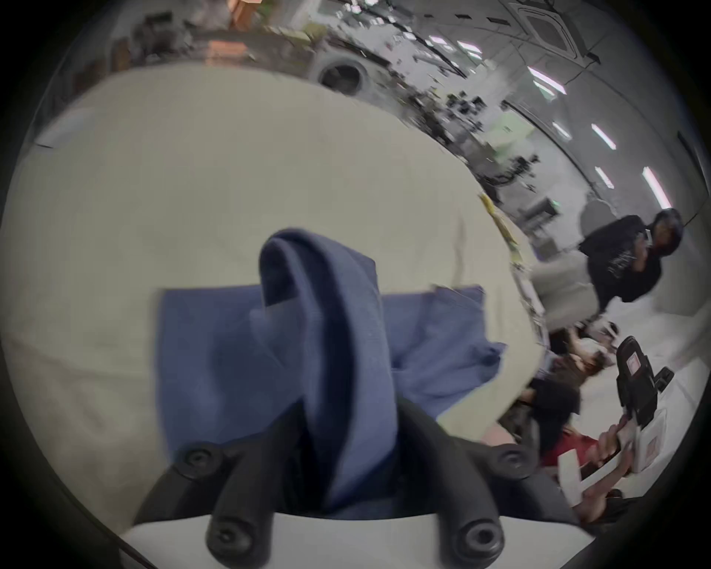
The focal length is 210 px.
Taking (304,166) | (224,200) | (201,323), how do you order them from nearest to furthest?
(201,323) < (224,200) < (304,166)

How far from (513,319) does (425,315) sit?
0.405 m

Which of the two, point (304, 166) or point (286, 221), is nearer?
point (286, 221)

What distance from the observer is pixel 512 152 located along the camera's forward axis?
328.6 cm

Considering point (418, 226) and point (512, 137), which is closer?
point (418, 226)

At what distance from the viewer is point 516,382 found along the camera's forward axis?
374 mm

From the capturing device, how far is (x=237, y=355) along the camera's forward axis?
0.464 ft

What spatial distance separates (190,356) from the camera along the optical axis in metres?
0.120

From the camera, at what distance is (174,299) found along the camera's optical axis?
13.0 cm

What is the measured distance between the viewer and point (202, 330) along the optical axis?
133mm

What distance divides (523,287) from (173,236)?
2.846ft

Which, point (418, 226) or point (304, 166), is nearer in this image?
point (304, 166)

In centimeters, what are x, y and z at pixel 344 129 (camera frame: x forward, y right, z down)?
(41.0, -2.8, -36.8)

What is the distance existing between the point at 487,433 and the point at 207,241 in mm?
507

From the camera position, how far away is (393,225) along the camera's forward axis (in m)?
0.327

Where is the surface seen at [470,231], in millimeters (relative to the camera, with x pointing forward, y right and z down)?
(515, 318, -148)

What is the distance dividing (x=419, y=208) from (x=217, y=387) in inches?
17.06

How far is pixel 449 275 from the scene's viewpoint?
0.354m

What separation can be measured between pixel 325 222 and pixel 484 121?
776.7cm

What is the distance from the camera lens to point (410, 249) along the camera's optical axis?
324mm

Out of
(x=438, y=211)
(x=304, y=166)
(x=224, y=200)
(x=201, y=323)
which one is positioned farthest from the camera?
(x=438, y=211)

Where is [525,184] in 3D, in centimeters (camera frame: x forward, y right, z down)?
(316.2, 361.3, -214.7)

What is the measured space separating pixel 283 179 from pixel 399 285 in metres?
0.212
